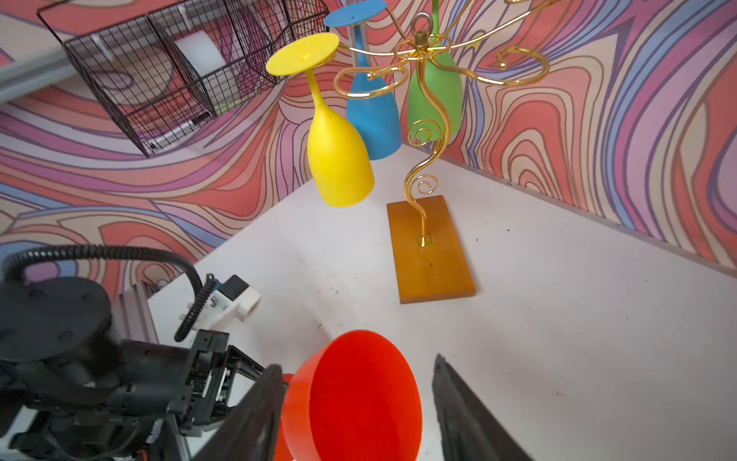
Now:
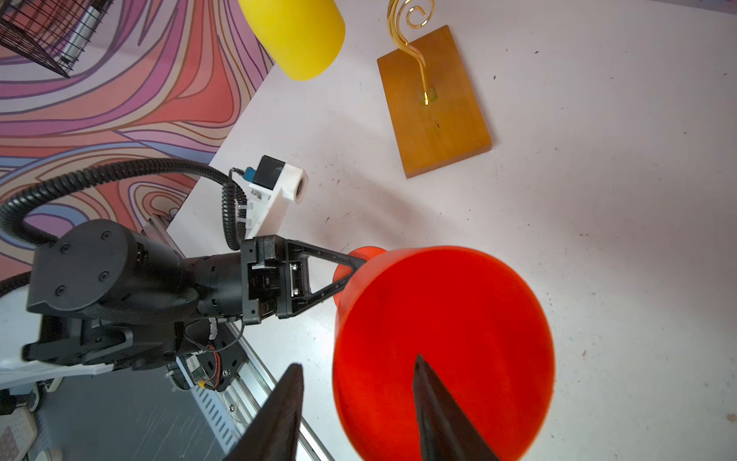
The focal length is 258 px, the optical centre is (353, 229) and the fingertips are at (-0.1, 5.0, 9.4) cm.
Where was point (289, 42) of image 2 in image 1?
[335, 181]
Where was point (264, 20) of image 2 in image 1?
[322, 164]
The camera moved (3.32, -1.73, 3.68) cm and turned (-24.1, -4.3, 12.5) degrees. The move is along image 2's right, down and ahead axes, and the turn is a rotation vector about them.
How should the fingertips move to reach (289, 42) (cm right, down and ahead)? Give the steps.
Same point in image 1: (335, 181)
Lens distortion: small
Without the rotation = (335, 181) rotated by (24.1, 4.3, -12.5) degrees = (328, 57)
Disparity in x = 328 - 289 = 39 px
Pixels from centre = 328 - 353 = -25 px
Depth = (focal length * move right - pixels from centre * move ahead) / disparity = (258 * 3.32 - (-25) * 3.68) / 39 = (856.56 - (-92)) / 39 = 948.56 / 39 = 24.3 cm
Right of the camera: about -6.0 cm
Down from the camera: about -16.6 cm
Offset = (right, down, depth) - fingertips = (-6.0, -16.6, 24.3) - (-0.1, 5.0, 9.4) = (-5.9, -21.6, 14.9) cm
Between the fingers? no
